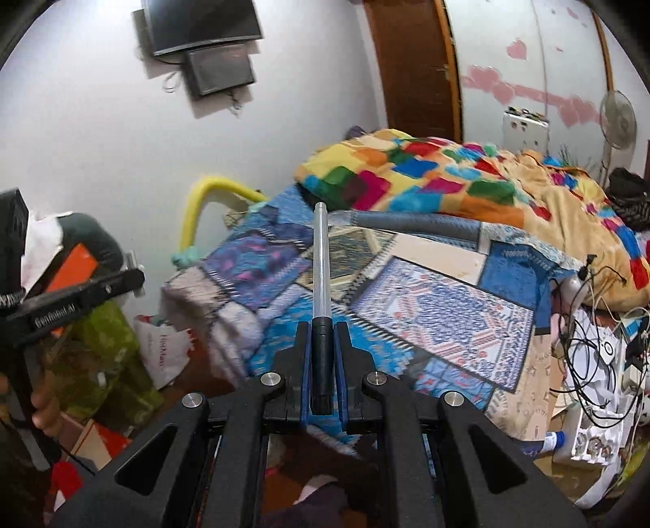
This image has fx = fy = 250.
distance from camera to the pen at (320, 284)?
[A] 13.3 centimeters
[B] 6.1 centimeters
[A] 13.3 centimeters
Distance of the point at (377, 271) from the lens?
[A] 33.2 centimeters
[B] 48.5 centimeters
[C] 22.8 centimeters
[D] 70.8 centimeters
[B] 48.5 centimeters
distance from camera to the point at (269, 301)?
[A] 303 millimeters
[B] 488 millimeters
[B] 488 millimeters
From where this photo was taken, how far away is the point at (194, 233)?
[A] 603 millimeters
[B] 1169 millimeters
[B] 1169 millimeters
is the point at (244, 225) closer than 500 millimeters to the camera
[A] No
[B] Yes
[A] No
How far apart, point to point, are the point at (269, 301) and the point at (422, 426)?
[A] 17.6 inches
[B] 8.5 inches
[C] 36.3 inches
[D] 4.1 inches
[A] 17.6 inches
